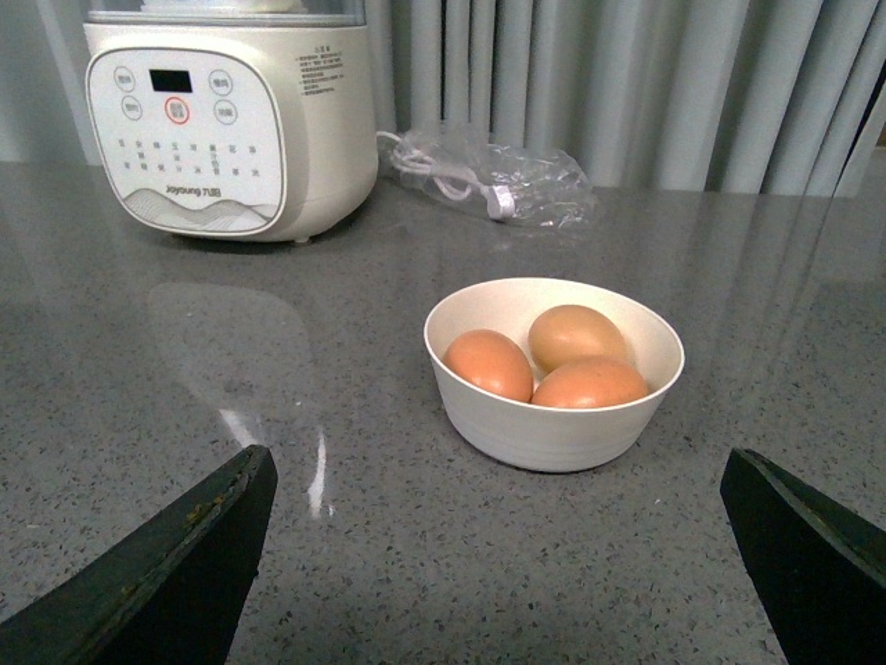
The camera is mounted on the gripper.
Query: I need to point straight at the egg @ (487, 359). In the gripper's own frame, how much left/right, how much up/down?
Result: Right: 0.011 m, down: 0.063 m
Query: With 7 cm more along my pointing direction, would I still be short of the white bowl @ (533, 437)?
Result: Yes
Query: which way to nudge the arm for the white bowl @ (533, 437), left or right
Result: Right
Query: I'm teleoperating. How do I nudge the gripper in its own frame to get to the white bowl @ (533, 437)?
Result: Right: 0.028 m, down: 0.076 m, forward: 0.098 m
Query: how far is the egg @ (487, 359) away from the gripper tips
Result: Around 0.150 m
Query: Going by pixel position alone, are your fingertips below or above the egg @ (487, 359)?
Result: Below
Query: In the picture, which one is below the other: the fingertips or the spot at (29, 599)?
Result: The spot at (29, 599)
